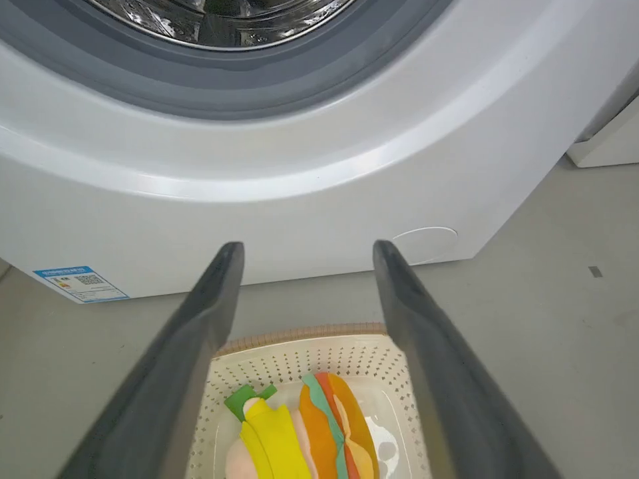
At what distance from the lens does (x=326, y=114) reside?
27.0 centimetres

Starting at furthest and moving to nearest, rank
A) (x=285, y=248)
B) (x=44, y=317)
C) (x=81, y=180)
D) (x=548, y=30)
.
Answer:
(x=44, y=317), (x=285, y=248), (x=81, y=180), (x=548, y=30)

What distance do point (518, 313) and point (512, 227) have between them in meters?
0.164

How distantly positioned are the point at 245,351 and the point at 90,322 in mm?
322

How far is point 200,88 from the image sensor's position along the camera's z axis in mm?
240

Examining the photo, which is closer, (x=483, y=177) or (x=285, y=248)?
(x=483, y=177)

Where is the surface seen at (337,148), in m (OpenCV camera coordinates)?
(0.016, -0.085, 0.303)

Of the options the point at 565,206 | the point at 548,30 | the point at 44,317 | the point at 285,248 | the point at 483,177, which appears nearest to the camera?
the point at 548,30

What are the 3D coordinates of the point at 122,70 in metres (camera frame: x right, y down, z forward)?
(-0.138, -0.119, 0.219)

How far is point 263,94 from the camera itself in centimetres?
24.7

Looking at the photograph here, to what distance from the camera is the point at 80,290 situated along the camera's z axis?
43.9 centimetres

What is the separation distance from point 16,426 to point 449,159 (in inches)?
24.92

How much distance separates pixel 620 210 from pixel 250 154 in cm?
71.0

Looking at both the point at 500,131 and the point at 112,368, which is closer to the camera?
the point at 500,131

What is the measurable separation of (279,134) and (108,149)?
14.6 centimetres

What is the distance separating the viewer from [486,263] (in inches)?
21.67

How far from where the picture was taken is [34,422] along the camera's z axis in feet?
1.377

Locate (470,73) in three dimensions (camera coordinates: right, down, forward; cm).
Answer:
(11.9, -13.2, 25.4)

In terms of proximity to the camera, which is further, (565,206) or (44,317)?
(565,206)

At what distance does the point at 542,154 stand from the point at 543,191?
1.246ft

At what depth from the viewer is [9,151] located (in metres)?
0.238

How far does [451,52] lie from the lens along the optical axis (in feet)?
0.782

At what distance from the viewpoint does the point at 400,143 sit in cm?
29.6
